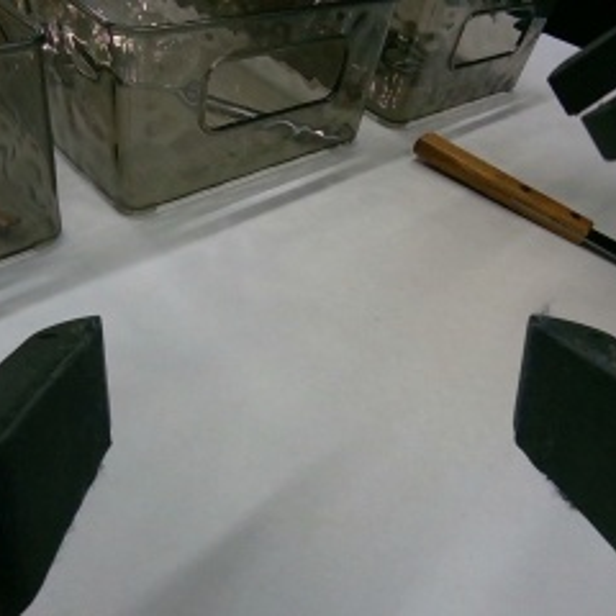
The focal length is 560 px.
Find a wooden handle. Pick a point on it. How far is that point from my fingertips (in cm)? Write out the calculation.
Where the fingertips would meet: at (319, 340), depth ≈ 11.2 cm
Wooden handle: at (440, 155), depth ≈ 29.3 cm
Ahead = object depth - fingertip depth = 29.3 - 11.2 = 18.1 cm
Right of the fingertips ≈ 8.1 cm
Down from the fingertips ≈ -8.7 cm
Total distance = √(ahead² + right² + down²) = √(18.1² + 8.1² + (-8.7)²) = 21.7 cm
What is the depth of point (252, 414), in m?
0.173
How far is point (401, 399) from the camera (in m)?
0.185
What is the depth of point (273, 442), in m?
0.166
